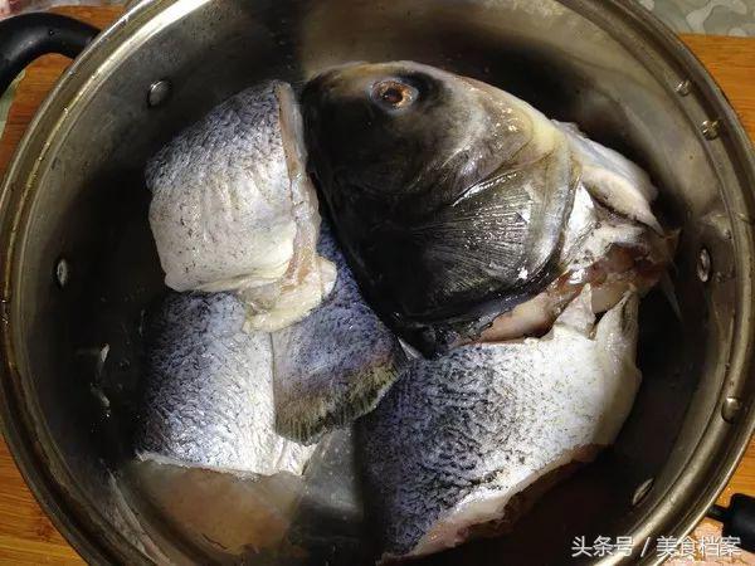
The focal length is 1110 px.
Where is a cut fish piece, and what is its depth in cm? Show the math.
Location: (495, 425)
Edges: (369, 508), (636, 330)
Apparent span = √((636 - 369)² + (508 - 330)²) = 321 px
Physical span ≈ 13.5 cm
Depth = focal length · physical span / apparent span = 1110 · 13.5 / 321 = 46.7 cm
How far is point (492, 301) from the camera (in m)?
0.450
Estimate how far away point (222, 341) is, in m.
0.491
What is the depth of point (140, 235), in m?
0.538
